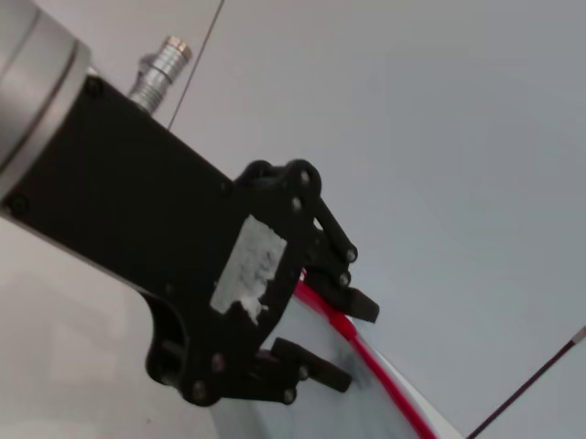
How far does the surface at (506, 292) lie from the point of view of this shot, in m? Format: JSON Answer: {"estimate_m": 0.405}
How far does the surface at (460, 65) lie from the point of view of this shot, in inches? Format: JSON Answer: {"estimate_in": 16.0}
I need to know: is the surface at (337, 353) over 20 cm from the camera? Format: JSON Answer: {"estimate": true}
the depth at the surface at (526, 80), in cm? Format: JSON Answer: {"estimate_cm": 38.1}
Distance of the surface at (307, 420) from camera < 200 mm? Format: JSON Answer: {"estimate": false}
